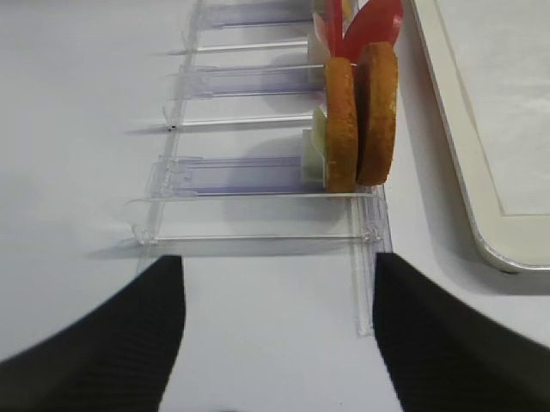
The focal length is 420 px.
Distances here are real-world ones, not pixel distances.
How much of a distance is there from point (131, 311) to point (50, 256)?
279 millimetres

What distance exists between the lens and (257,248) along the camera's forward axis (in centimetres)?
31.2

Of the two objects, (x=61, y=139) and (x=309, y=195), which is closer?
(x=309, y=195)

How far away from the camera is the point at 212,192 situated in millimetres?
343

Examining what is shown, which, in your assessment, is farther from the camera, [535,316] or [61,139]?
[61,139]

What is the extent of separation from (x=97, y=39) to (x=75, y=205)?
0.734 ft

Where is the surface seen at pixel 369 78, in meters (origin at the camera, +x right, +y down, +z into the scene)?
(0.058, -0.067, 0.263)

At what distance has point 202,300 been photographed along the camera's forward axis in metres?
0.292

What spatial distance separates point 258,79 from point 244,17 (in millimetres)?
104

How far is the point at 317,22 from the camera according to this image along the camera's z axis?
14.31 inches

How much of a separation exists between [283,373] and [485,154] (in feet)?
0.756

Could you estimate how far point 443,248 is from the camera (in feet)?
0.985

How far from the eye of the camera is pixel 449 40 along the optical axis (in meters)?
0.421

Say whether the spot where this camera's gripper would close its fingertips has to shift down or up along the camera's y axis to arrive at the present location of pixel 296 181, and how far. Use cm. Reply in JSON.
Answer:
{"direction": "up", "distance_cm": 3.2}

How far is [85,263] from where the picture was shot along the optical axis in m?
0.317

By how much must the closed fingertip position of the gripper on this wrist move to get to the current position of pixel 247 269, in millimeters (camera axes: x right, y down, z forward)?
(-21, 32, 182)

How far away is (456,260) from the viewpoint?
0.295 m

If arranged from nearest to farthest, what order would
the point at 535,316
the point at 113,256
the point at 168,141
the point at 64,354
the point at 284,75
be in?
the point at 64,354 < the point at 535,316 < the point at 113,256 < the point at 168,141 < the point at 284,75

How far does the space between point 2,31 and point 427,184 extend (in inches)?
20.12

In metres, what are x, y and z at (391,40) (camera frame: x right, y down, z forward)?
(0.093, -0.117, 0.340)

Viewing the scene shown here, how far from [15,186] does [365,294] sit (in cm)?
30.5

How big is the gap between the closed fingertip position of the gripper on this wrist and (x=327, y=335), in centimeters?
17.0

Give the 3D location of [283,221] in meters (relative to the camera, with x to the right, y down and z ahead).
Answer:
(0.005, 0.027, 0.323)

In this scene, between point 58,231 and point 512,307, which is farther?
point 58,231

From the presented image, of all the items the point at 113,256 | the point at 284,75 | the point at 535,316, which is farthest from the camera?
the point at 284,75

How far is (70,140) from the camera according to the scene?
0.391 meters

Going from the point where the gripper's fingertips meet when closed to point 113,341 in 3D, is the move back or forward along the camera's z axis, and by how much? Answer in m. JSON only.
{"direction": "back", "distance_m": 0.047}
